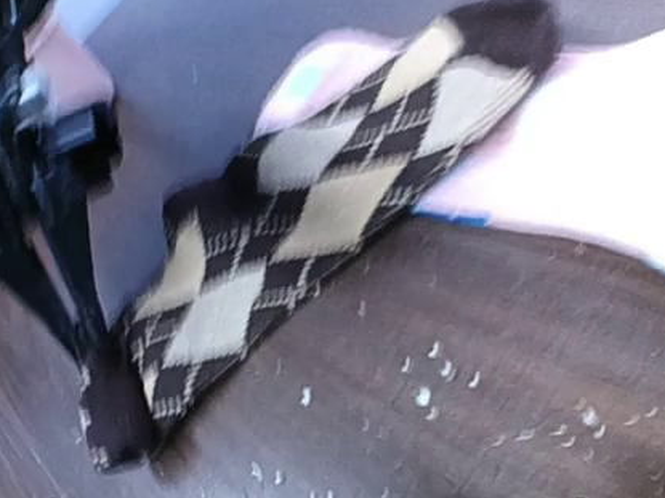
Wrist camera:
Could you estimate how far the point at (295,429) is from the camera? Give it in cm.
17.3 cm
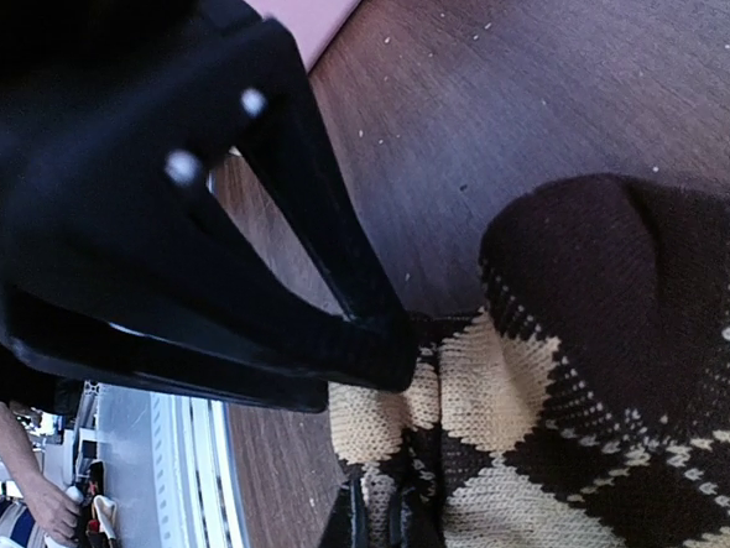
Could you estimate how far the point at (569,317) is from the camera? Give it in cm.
6.0 cm
